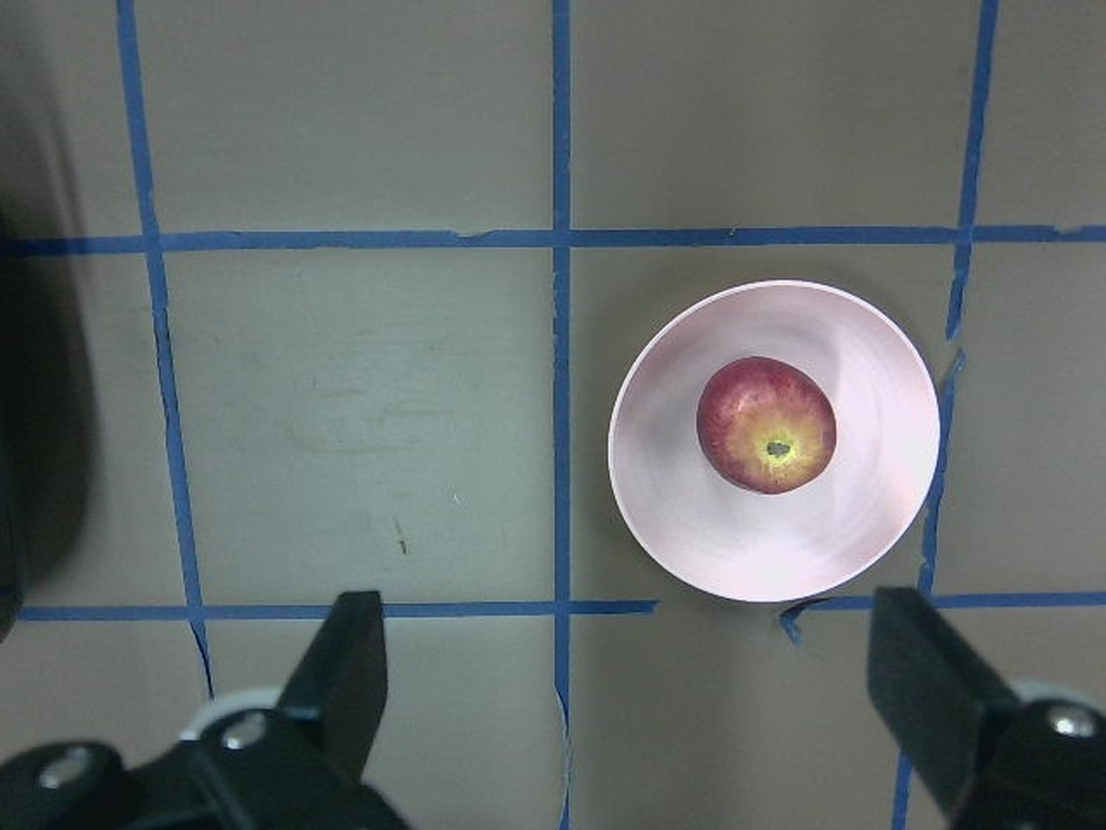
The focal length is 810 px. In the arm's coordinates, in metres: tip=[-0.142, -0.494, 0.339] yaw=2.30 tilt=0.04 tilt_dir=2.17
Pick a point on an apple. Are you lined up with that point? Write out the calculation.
Apple: at (766, 422)
Where the gripper would land: (577, 359)
Offset right in the picture ≈ 0.097 m
Offset up in the picture ≈ -0.025 m
Picture right, in the arm's axes = (cos(yaw), sin(yaw)) = (cos(2.30), sin(2.30)) = (-0.666, 0.746)
Picture up, in the arm's axes = (-sin(yaw), cos(yaw)) = (-0.746, -0.666)
Move = offset right × picture right + offset up × picture up = 0.097 × (-0.666, 0.746) + (-0.025) × (-0.746, -0.666) = (-0.046, 0.089) m
Target = tip + move = (-0.142, -0.494) + (-0.046, 0.089) = (-0.188, -0.405) m
Length of the move = √((-0.046)² + 0.089²) = 0.100 m
Lined up (within 0.02 m)? 0.100 ≥ 0.02, so no
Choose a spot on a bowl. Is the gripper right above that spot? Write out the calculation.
Bowl: at (735, 543)
Where the gripper would land: (577, 359)
Offset right in the picture ≈ 0.099 m
Offset up in the picture ≈ -0.119 m
Picture right, in the arm's axes = (cos(yaw), sin(yaw)) = (cos(2.30), sin(2.30)) = (-0.666, 0.746)
Picture up, in the arm's axes = (-sin(yaw), cos(yaw)) = (-0.746, -0.666)
Move = offset right × picture right + offset up × picture up = 0.099 × (-0.666, 0.746) + (-0.119) × (-0.746, -0.666) = (0.023, 0.153) m
Target = tip + move = (-0.142, -0.494) + (0.023, 0.153) = (-0.119, -0.341) m
Length of the move = √(0.023² + 0.153²) = 0.155 m
Lined up (within 0.02 m)? 0.155 ≥ 0.02, so no
